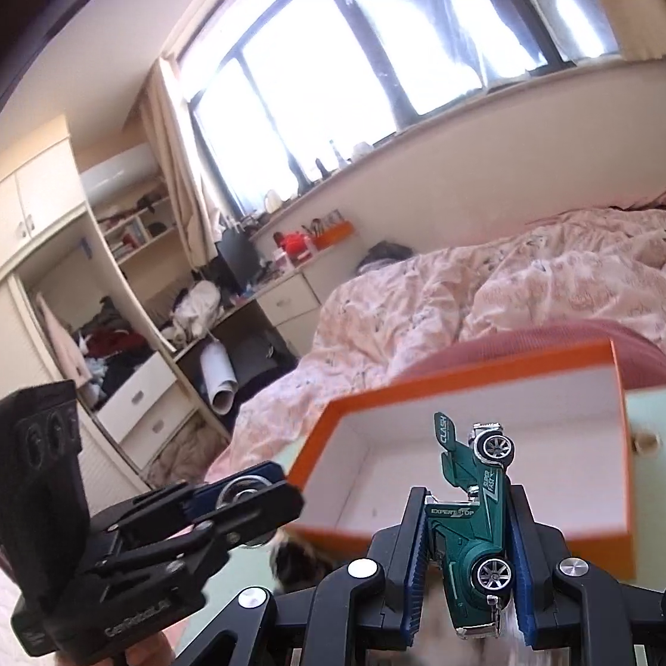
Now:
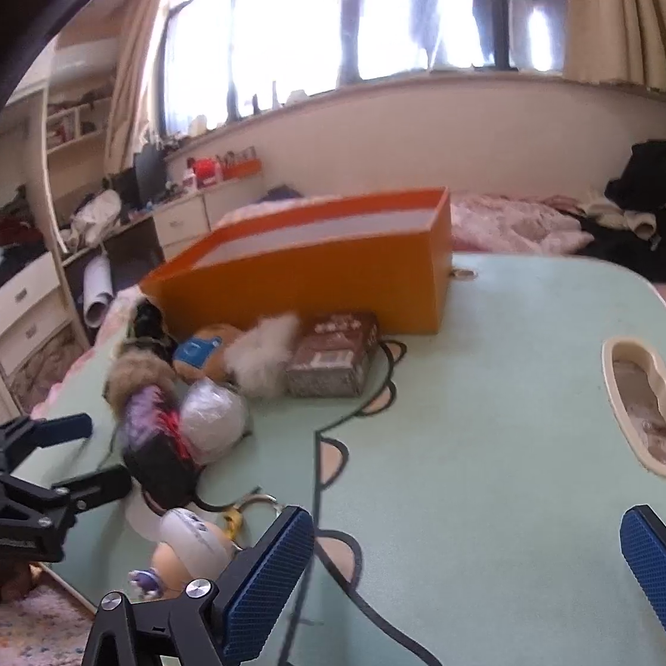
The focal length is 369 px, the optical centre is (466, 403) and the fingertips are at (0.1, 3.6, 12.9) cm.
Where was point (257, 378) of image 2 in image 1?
out of view
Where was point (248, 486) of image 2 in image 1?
out of view
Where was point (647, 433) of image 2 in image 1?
out of view
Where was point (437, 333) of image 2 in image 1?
[633, 569]
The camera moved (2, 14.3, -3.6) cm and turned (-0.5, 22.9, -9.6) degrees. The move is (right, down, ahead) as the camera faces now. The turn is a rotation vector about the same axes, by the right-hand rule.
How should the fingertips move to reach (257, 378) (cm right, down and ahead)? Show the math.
Match in image 1: out of view, so can't triangulate
Depth ≈ 16.8 cm
Right of the camera ≈ -10.8 cm
Down from the camera ≈ -1.3 cm
From the fingertips = (right, down, depth) - fingertips = (-10.8, -1.3, 16.8) - (0.1, 3.6, 12.9) = (-10.9, -4.9, 3.9) cm
Between the fingers? no
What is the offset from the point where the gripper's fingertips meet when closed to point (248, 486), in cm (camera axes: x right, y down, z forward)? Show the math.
Match in image 1: out of view, so can't triangulate
Depth ≈ 14.2 cm
Right of the camera ≈ -9.8 cm
Down from the camera ≈ 3.8 cm
From the fingertips = (right, down, depth) - fingertips = (-9.8, 3.8, 14.2) - (0.1, 3.6, 12.9) = (-9.9, 0.2, 1.3) cm
Between the fingers? no
